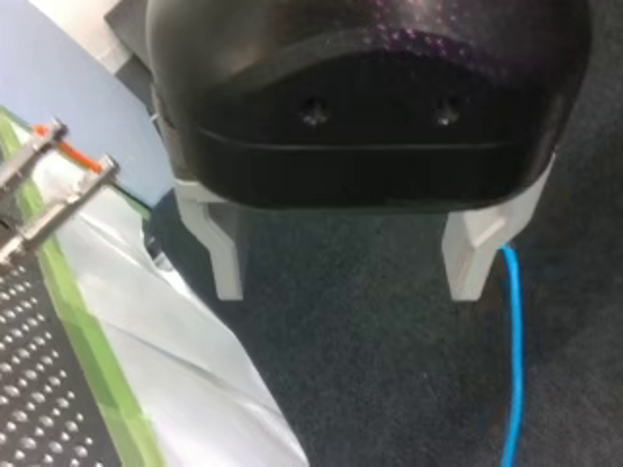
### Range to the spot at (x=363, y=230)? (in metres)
0.866 metres

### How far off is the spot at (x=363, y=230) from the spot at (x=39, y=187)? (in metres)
0.433 metres

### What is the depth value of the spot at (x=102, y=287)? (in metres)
0.606 metres

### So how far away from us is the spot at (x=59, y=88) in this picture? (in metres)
1.059 metres

